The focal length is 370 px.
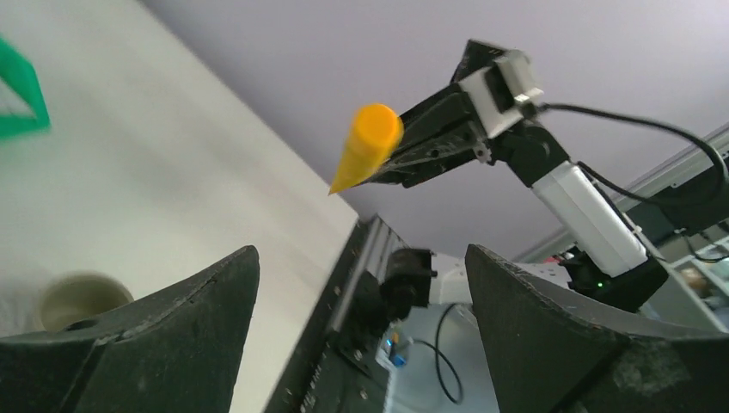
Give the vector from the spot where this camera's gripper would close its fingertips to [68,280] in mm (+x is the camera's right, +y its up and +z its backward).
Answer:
(-233, -40, -139)

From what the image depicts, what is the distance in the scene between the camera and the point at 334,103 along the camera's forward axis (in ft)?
2.59

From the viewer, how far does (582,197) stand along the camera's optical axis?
43.0cm

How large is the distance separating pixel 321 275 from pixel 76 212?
337mm

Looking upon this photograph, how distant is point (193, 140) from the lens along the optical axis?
0.59 m

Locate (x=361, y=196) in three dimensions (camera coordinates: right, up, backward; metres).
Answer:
(-0.011, 0.027, -0.870)

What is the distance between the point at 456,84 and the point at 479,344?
0.67 meters

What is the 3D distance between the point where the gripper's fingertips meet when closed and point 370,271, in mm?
561

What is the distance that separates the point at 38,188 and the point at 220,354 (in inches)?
15.63

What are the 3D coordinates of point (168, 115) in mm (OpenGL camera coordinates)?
(-313, 145, -579)

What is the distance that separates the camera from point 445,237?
0.88 meters

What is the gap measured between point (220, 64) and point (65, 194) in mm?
507

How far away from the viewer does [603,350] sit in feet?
0.21

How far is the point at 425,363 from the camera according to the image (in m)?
0.65

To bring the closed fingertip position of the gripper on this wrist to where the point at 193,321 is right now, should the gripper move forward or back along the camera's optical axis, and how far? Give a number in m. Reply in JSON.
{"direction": "back", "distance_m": 0.057}

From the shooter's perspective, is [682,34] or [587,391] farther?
[682,34]

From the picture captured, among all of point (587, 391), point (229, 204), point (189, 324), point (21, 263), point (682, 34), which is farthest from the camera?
point (682, 34)

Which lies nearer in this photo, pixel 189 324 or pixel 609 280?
pixel 189 324

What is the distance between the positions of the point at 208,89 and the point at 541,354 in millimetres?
753

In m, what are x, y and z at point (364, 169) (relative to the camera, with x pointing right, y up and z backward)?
(-0.001, 0.027, -0.259)

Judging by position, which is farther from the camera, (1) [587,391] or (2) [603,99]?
(2) [603,99]

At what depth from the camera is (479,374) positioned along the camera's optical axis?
2.440 feet

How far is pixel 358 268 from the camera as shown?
691mm

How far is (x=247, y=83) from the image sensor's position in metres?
0.81

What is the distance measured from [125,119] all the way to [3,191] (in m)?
0.20

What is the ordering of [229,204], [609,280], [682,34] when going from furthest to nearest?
[682,34] → [229,204] → [609,280]

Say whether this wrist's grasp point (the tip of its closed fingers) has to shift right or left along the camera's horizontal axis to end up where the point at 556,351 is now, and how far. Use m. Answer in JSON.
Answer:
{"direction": "right", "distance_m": 0.043}
